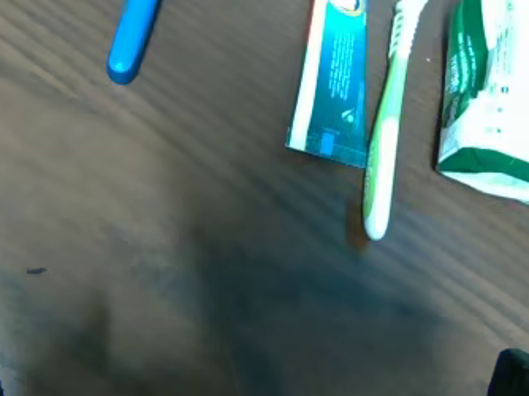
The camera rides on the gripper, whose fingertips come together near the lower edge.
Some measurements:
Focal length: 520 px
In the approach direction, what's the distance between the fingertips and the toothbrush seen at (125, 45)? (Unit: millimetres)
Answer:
129
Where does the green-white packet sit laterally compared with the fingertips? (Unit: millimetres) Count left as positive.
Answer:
-105
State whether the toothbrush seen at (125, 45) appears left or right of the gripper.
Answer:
left
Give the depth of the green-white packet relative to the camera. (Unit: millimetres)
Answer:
187
